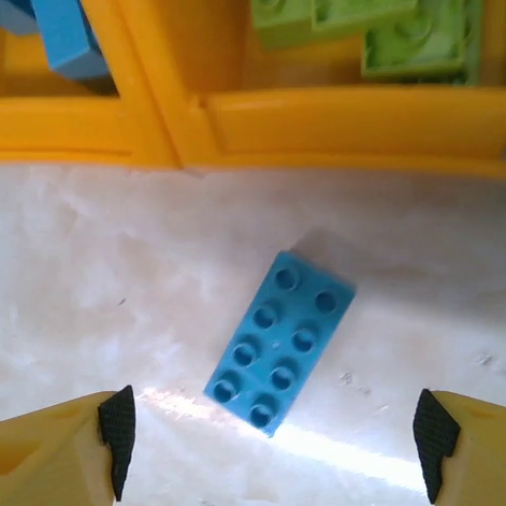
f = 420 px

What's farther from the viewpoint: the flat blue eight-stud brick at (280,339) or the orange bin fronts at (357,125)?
flat blue eight-stud brick
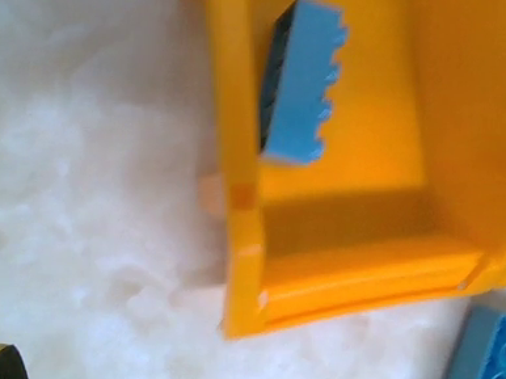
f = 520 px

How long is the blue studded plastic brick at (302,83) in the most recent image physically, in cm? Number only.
6.5
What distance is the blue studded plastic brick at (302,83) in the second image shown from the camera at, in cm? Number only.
20.0
